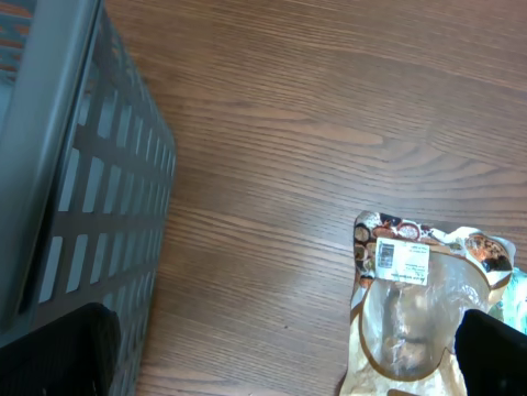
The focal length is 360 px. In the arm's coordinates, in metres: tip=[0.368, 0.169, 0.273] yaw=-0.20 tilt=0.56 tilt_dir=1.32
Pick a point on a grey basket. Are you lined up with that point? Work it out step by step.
Grey basket: at (55, 149)
Where the gripper would land: (275, 259)
Offset right in the picture ≈ -0.066 m
Offset up in the picture ≈ 0.048 m
Picture right, in the arm's axes = (cos(yaw), sin(yaw)) = (cos(-0.20), sin(-0.20)) = (0.980, -0.199)
Picture up, in the arm's axes = (-sin(yaw), cos(yaw)) = (0.199, 0.980)
Move = offset right · picture right + offset up · picture up = -0.066 · (0.980, -0.199) + 0.048 · (0.199, 0.980) = (-0.055, 0.060) m
Target = tip + move = (0.368, 0.169) + (-0.055, 0.060) = (0.313, 0.229) m
Distance to move = √((-0.055)² + 0.060²) = 0.081 m
Lined up (within 0.02 m)? 0.081 ≥ 0.02, so no
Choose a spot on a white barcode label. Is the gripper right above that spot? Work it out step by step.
White barcode label: at (401, 256)
Where the gripper would land: (275, 259)
Offset right in the picture ≈ 0.120 m
Offset up in the picture ≈ 0.005 m
Picture right, in the arm's axes = (cos(yaw), sin(yaw)) = (cos(-0.20), sin(-0.20)) = (0.980, -0.199)
Picture up, in the arm's axes = (-sin(yaw), cos(yaw)) = (0.199, 0.980)
Move = offset right · picture right + offset up · picture up = 0.120 · (0.980, -0.199) + 0.005 · (0.199, 0.980) = (0.119, -0.019) m
Target = tip + move = (0.368, 0.169) + (0.119, -0.019) = (0.487, 0.150) m
Distance to move = √(0.119² + (-0.019)²) = 0.121 m
Lined up (within 0.02 m)? 0.121 ≥ 0.02, so no
